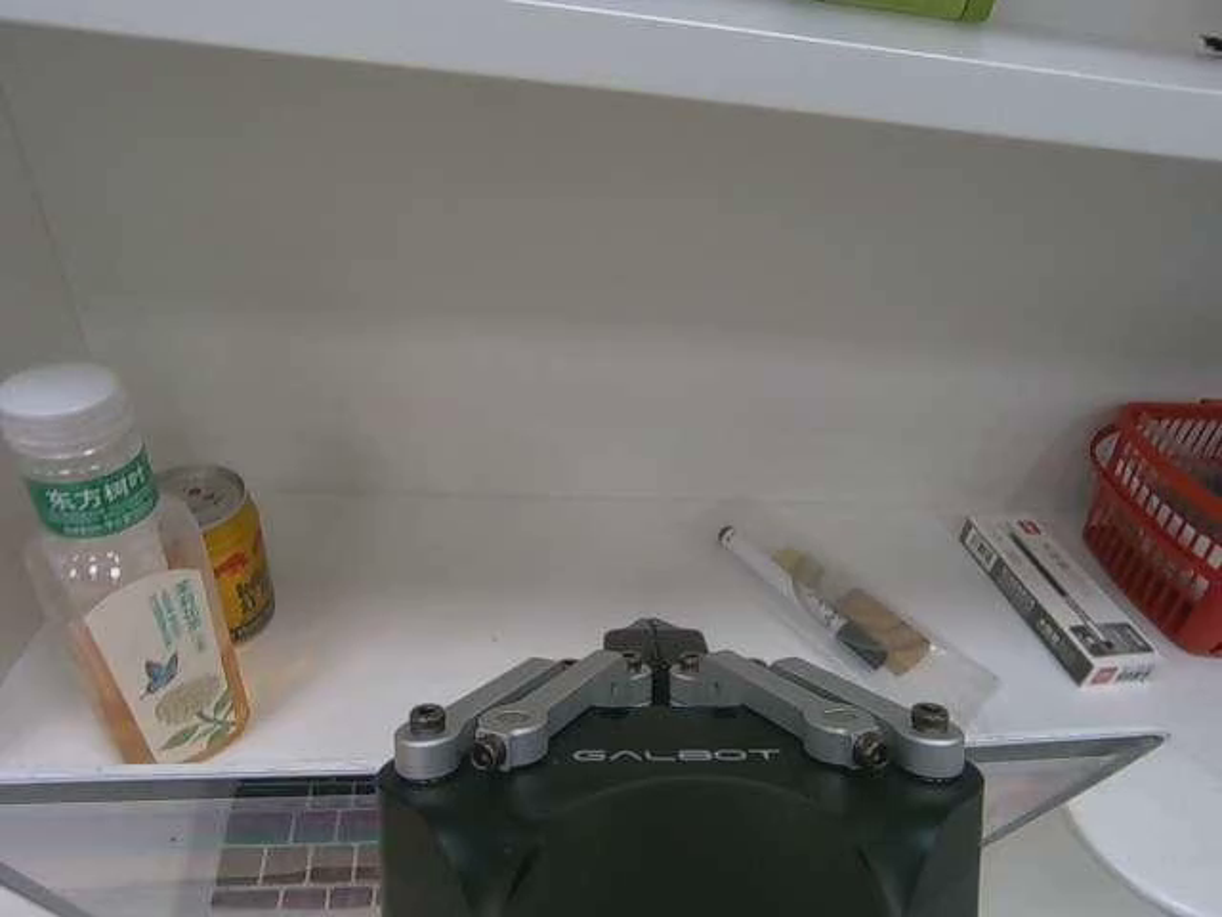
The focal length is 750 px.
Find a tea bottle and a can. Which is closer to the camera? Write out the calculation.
Tea bottle: at (104, 554), depth ≈ 27.5 cm
Can: at (231, 547), depth ≈ 37.4 cm
Comparison: 27.5 < 37.4
Closer: tea bottle
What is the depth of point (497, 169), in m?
0.417
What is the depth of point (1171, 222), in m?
0.479
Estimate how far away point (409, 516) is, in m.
0.519
